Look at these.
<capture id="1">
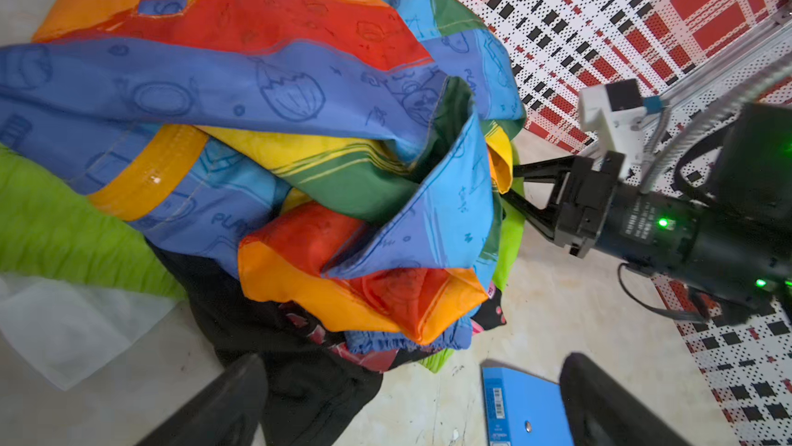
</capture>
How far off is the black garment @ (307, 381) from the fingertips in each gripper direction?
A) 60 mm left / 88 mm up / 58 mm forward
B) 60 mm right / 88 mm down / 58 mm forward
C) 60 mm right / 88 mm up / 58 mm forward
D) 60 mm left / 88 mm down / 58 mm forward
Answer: D) 60 mm left / 88 mm down / 58 mm forward
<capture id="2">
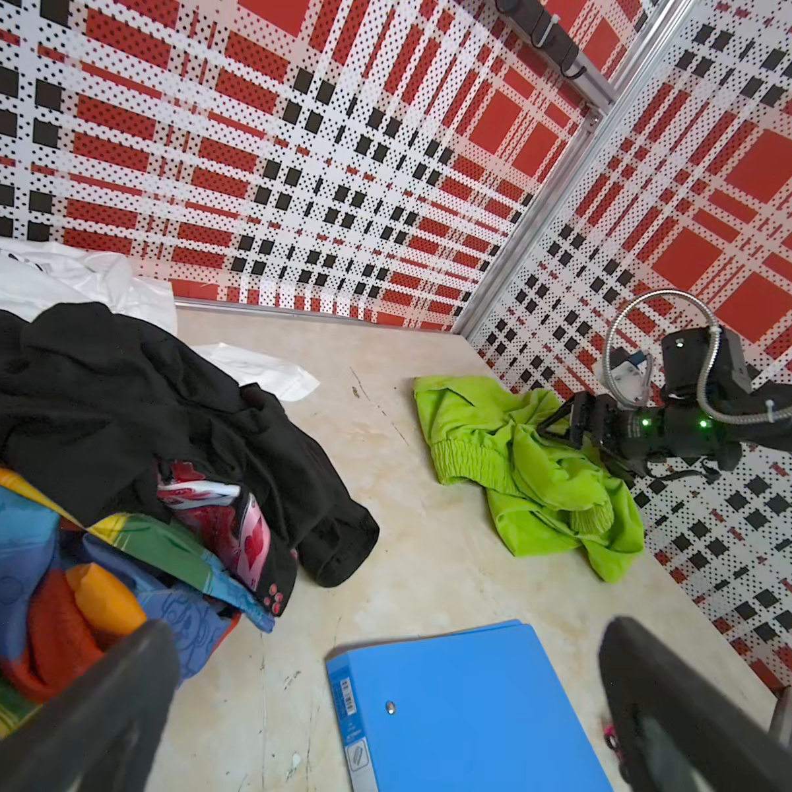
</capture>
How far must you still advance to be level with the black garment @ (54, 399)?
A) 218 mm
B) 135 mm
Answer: B) 135 mm
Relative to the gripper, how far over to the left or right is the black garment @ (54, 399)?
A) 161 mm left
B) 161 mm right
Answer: A) 161 mm left
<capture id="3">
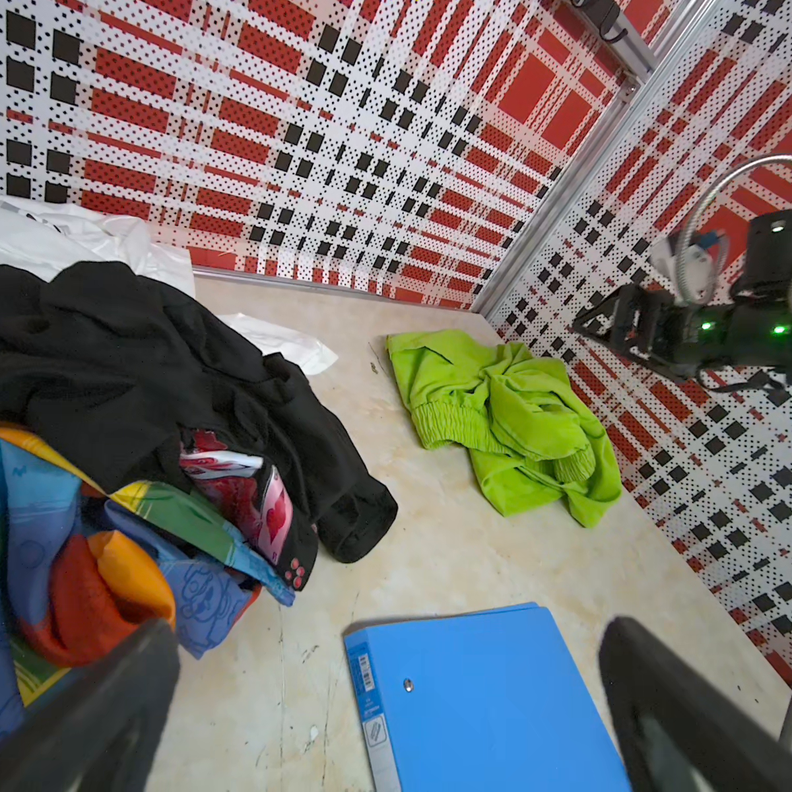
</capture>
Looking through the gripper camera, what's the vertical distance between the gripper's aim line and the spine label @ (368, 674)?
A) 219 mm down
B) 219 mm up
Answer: A) 219 mm down
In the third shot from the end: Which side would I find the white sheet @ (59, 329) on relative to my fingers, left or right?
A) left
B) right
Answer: A) left
